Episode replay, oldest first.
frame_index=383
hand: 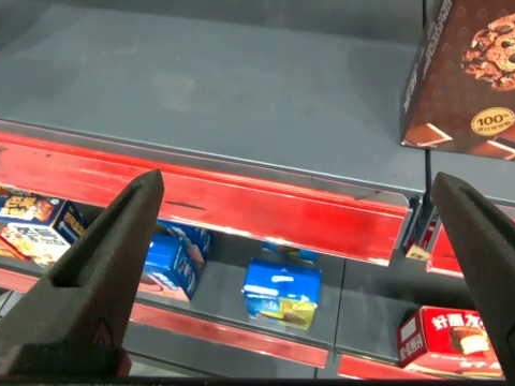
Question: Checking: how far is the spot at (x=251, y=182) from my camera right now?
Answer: 197 mm

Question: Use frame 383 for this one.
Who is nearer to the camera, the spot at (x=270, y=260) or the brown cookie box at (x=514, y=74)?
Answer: the brown cookie box at (x=514, y=74)

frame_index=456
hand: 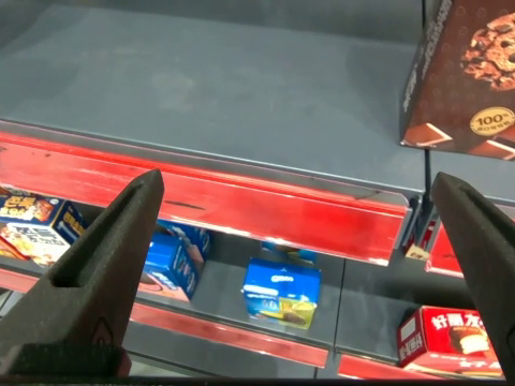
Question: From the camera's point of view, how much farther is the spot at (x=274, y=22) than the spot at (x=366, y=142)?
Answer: 71 mm

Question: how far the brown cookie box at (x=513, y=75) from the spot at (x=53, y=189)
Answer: 274 mm

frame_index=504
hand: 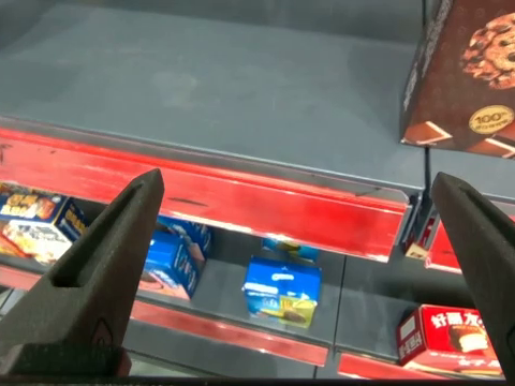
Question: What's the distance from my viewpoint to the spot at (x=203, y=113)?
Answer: 230 mm

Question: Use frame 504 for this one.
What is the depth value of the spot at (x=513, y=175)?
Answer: 186 mm

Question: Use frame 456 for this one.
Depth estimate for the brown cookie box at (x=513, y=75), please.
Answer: 150 mm

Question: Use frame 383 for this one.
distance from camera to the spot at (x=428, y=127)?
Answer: 184 mm

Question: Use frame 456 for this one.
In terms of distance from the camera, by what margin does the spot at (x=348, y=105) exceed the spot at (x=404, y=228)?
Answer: 31 mm

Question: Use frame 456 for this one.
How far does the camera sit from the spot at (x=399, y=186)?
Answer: 187 mm

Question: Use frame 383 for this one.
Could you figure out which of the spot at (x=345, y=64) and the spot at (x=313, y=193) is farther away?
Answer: the spot at (x=345, y=64)

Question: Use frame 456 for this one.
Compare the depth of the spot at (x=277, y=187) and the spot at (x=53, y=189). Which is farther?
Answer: the spot at (x=53, y=189)

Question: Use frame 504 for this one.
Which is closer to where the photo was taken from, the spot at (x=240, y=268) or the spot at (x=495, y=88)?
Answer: the spot at (x=495, y=88)

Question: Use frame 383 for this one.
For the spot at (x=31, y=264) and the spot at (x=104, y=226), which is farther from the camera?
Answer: the spot at (x=31, y=264)

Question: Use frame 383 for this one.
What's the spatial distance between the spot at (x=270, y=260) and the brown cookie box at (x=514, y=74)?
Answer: 401 mm

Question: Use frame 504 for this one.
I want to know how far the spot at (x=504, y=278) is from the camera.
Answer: 82 mm

